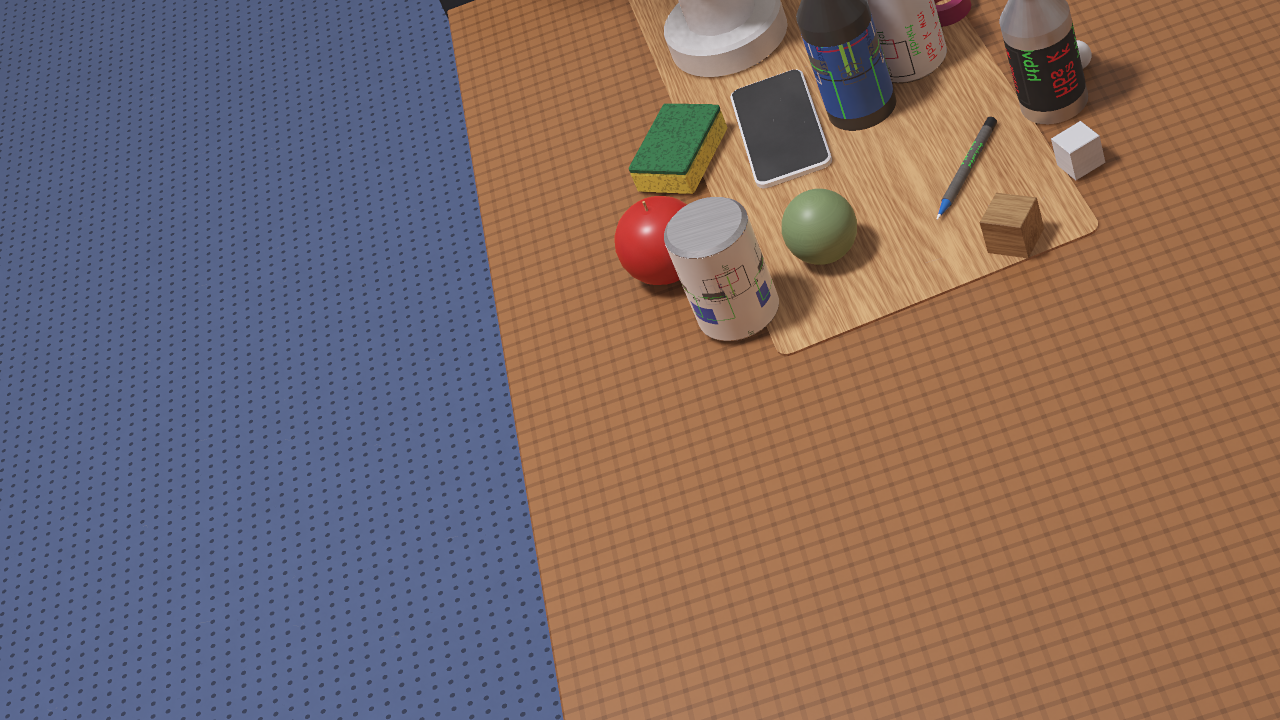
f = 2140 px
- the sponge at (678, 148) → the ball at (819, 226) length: 23 cm
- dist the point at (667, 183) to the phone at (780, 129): 12 cm
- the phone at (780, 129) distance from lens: 203 cm
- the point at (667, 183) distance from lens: 202 cm
